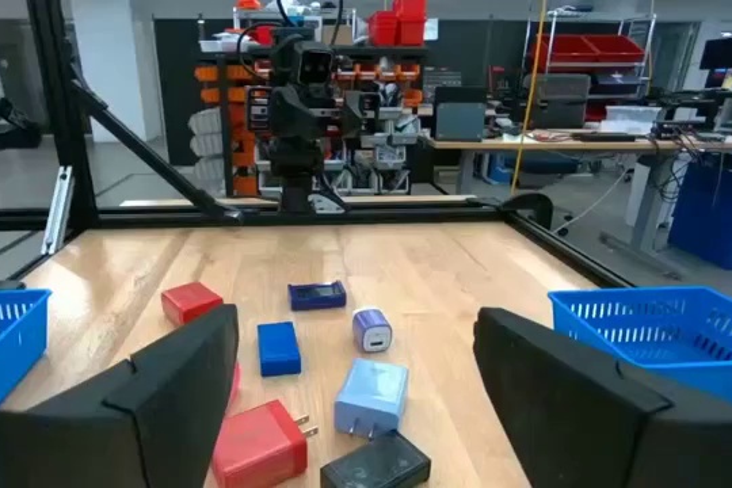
In a horizontally flipped copy of this photo, is the red plug block near (190,300) to the left or right of the light blue plug charger near (370,399)?

Right.

Taking error as where the robot ended minus where it should be, in image x increasing rightward: if it should be at the light blue plug charger near (370,399) but ended at the red plug block near (190,300), is the error negative or positive?

Negative.

If the red plug block near (190,300) and the light blue plug charger near (370,399) were slid sideways until both sat on one line of sight from the camera, which would block the view of the other, the light blue plug charger near (370,399) or the red plug block near (190,300)?

The light blue plug charger.

Would it be correct to say the red plug block near (190,300) sits farther from the lens than the light blue plug charger near (370,399)?

Yes.

